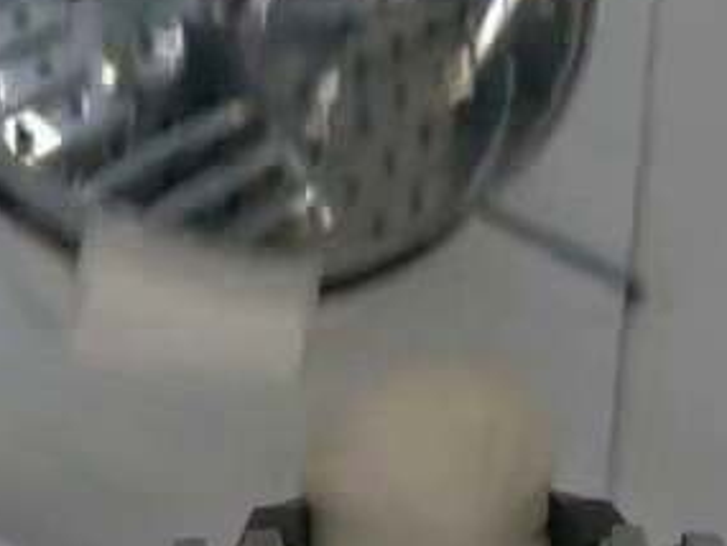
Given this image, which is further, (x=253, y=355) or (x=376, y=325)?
(x=376, y=325)

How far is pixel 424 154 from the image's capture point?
38.4 cm

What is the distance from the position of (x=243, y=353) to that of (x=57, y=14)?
175 millimetres

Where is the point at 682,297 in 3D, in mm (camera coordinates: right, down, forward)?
(231, 18, 598)

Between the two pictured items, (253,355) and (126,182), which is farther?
(126,182)

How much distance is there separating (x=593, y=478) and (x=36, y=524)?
337mm

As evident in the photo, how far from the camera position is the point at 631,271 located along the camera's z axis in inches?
23.37

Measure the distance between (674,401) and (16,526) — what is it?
0.42m

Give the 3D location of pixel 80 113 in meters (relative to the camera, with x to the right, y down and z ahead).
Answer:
(-0.119, -0.066, 0.362)

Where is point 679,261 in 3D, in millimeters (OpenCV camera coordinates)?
(231, -8, 607)

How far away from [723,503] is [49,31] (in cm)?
49.8

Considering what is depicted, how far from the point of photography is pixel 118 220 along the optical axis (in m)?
0.30

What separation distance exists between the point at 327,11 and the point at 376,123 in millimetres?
60

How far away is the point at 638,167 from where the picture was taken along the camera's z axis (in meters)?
0.62

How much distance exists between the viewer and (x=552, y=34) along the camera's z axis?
14.07 inches

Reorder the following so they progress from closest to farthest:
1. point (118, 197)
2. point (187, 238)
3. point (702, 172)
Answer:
point (187, 238), point (118, 197), point (702, 172)

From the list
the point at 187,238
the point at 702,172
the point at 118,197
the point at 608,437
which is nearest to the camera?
the point at 187,238

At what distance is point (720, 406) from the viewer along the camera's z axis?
0.58 metres

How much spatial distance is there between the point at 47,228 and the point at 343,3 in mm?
179

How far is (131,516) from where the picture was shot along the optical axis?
45.4 cm

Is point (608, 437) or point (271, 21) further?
point (608, 437)

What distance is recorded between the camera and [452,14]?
16.08 inches

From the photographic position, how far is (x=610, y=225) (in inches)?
23.68
